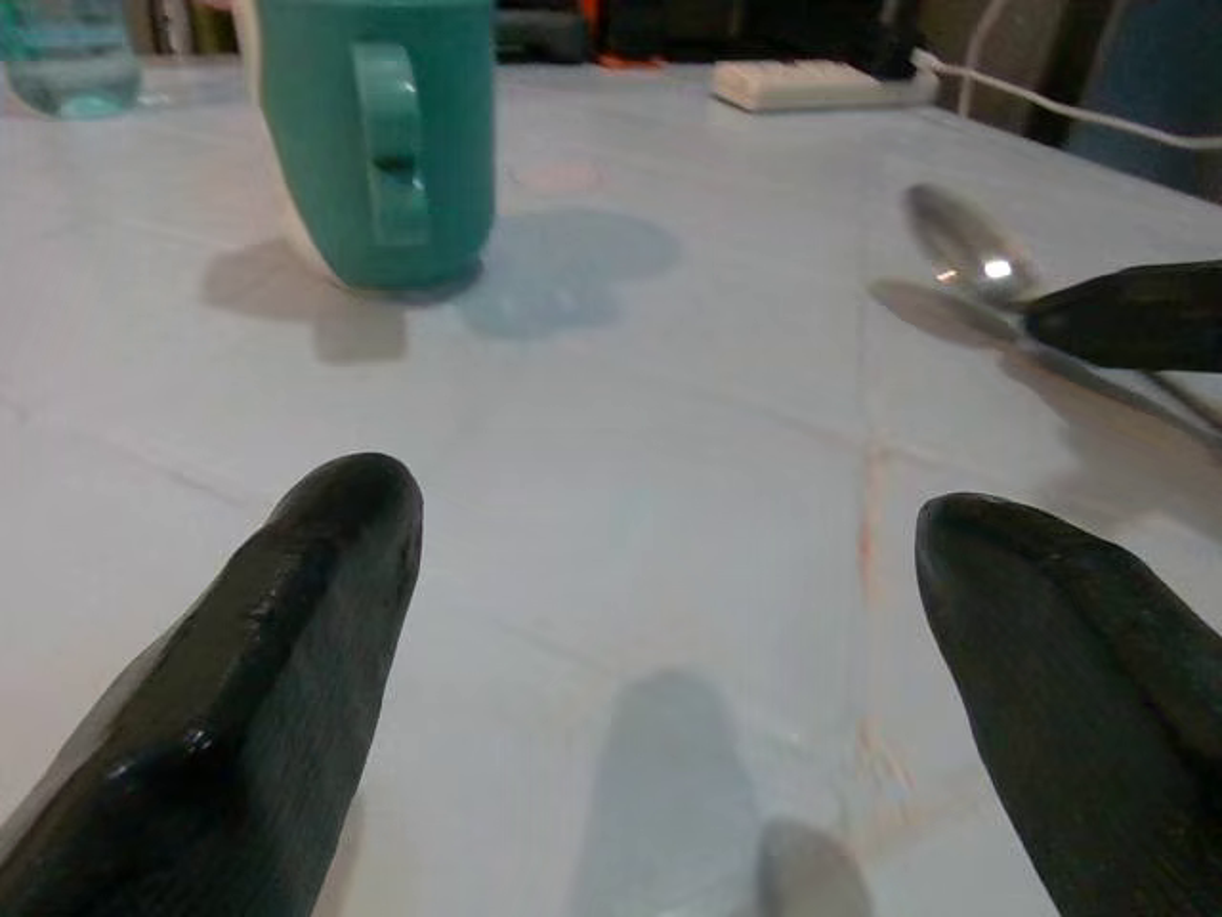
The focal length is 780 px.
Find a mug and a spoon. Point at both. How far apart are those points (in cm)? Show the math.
Mug: at (371, 90), depth ≈ 21.5 cm
Spoon: at (974, 256), depth ≈ 28.4 cm
Offset in the image plane ≈ 20.2 cm
Depth offset = 28.4 − 21.5 = 6.9 cm
Distance = √(offset in the image plane² + depth offset²) = √(20.2² + 6.9²) = 21.3 cm
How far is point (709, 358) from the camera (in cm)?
26.2
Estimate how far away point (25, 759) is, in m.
0.131
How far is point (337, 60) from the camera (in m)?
0.217
